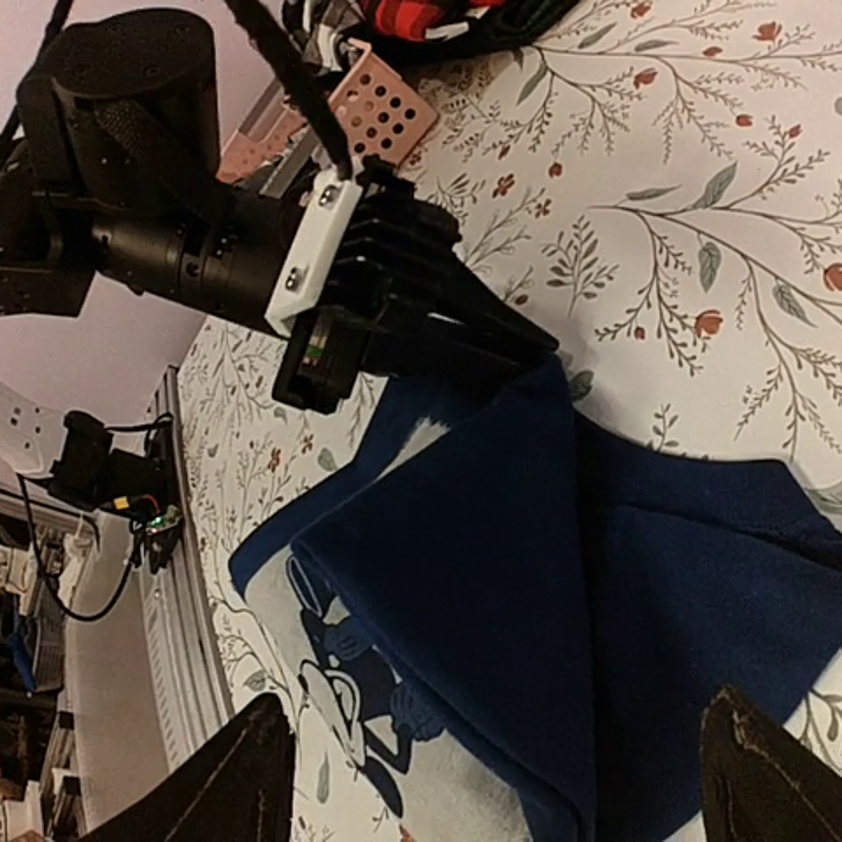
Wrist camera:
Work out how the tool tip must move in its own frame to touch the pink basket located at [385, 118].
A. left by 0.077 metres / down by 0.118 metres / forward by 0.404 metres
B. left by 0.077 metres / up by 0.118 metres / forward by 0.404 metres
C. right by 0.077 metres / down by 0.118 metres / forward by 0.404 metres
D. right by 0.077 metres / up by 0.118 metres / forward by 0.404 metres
B
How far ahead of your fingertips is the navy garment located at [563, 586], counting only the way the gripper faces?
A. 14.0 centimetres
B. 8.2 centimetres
B
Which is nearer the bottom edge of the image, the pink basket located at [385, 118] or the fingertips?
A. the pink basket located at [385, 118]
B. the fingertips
B
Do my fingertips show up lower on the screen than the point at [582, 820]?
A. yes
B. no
B
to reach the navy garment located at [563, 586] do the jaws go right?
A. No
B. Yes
B
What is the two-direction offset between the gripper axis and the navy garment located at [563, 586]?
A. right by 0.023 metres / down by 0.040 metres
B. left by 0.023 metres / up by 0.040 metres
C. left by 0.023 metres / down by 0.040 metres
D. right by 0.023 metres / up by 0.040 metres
A
